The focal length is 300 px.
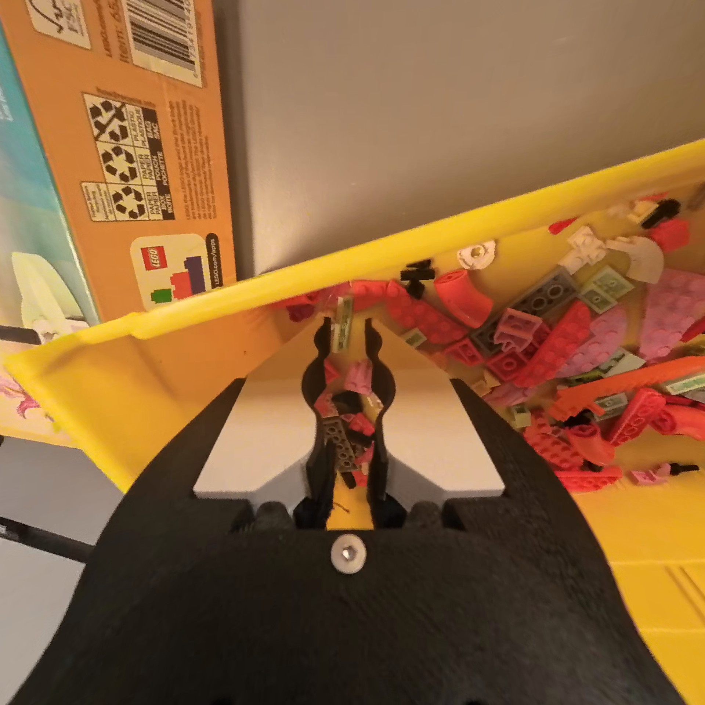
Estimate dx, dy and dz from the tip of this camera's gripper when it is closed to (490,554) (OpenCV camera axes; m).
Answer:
(0.023, 0.049, -0.102)

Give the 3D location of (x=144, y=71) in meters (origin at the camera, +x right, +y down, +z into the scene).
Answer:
(-0.064, -0.087, 0.092)

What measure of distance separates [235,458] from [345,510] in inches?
6.55

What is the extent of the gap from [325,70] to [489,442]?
5.64 inches

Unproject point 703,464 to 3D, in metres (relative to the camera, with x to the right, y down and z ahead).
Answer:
(0.213, 0.068, 0.180)

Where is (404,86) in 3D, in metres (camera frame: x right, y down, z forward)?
(0.020, -0.101, 0.113)

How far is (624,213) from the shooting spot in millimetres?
119

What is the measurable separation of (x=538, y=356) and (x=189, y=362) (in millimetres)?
155

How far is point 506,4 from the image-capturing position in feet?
0.327

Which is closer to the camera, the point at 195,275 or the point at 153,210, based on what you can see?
the point at 153,210

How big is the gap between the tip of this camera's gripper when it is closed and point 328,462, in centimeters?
10.4

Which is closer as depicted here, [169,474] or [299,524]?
[169,474]

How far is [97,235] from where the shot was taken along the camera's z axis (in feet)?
0.311

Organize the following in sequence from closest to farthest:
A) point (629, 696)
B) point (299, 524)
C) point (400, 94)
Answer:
point (629, 696) < point (400, 94) < point (299, 524)

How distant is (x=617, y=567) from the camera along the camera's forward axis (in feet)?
0.521

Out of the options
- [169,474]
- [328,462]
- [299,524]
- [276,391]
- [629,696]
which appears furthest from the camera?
[328,462]

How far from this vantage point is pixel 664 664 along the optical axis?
129 mm

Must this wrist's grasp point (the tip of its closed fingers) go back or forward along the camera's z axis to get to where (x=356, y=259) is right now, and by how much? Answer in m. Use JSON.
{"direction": "back", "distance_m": 0.105}

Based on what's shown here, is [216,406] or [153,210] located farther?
[153,210]

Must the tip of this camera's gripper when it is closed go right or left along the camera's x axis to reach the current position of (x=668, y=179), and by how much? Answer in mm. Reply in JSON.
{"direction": "right", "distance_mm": 41}

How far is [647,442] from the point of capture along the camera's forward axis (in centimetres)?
17.6

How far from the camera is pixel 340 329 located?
160mm

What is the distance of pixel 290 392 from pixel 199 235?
8.3cm

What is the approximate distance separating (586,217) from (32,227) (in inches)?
7.77

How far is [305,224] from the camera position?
141mm

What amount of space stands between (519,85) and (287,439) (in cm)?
14.8

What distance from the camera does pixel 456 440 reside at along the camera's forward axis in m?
0.075
